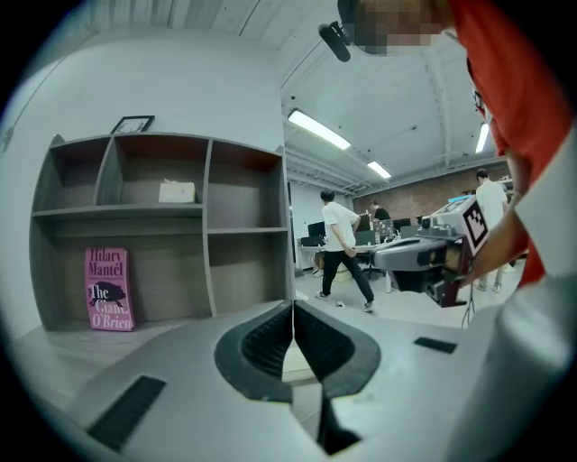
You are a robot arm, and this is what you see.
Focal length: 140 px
How far does point <187, 186> lie from the point of view of this shot, in cm? Answer in a sentence.
From where the picture was taken, point <187, 186> is about 28.4 centimetres away.
Hey, which is nearer the camera, point <320, 142> or point <199, 226>? Answer in a sentence.
Between point <320, 142> and point <199, 226>, the lens is nearest to point <199, 226>.
Which sits further from the lens, point <217, 233> or point <186, 234>? Answer in a sentence.
Checking point <186, 234> against point <217, 233>, the farther from the camera turns out to be point <186, 234>.
